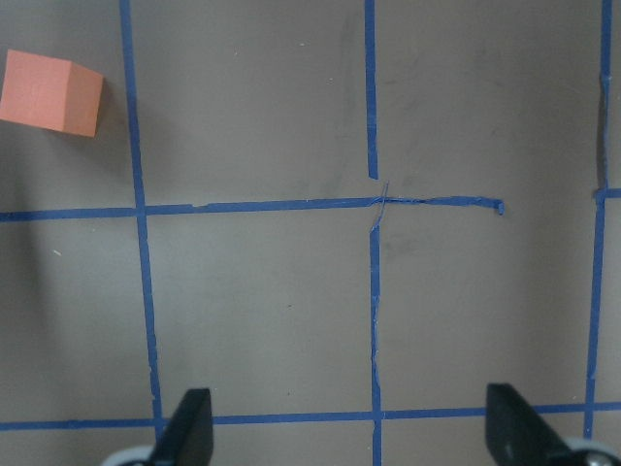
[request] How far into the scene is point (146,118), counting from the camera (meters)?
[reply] Approx. 0.459 m
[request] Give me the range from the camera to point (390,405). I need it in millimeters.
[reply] Approx. 503 mm
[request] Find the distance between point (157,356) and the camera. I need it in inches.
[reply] Approx. 19.4 in
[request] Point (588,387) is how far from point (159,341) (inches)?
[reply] Approx. 18.8 in
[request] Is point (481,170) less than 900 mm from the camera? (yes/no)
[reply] Yes
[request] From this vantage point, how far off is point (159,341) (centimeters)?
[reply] Approx. 49.1 cm
